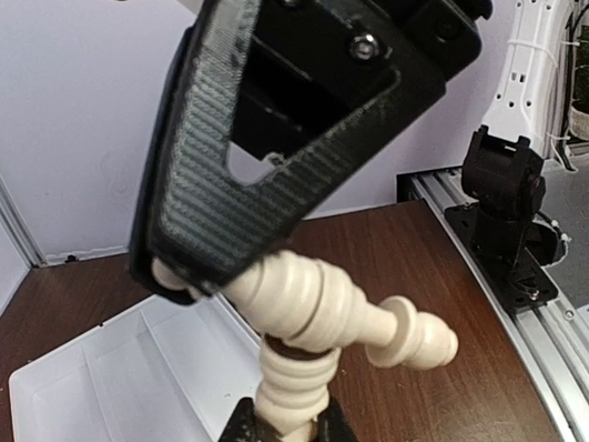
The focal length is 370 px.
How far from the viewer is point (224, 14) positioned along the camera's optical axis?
6.4cm

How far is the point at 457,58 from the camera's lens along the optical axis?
0.283 ft

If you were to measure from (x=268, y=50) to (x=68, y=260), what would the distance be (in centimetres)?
69.5

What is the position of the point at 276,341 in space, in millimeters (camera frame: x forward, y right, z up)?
(72, -3, -24)

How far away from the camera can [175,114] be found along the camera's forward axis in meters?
0.059

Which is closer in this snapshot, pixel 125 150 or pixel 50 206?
pixel 125 150

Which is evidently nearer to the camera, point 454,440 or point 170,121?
point 170,121

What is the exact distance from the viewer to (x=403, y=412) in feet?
0.930

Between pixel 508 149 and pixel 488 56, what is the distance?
27.7 cm

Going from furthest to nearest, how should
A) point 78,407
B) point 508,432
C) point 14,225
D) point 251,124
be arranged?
point 14,225, point 78,407, point 508,432, point 251,124

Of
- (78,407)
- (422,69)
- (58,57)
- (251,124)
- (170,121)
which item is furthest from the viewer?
(58,57)

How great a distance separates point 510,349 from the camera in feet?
1.008

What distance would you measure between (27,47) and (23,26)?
0.115ft

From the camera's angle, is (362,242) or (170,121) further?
(362,242)

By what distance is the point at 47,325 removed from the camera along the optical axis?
0.442 metres

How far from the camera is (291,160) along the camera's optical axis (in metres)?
0.065

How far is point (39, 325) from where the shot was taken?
0.446 m

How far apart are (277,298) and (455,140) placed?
60.0cm

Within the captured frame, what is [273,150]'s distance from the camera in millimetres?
109

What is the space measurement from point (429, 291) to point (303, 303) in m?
0.369

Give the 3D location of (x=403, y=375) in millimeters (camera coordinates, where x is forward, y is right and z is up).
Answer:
(314, 100, -142)

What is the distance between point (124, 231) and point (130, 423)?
39.6 centimetres

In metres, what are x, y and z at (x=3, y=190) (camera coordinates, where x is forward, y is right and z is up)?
(0.547, -0.539, 0.057)
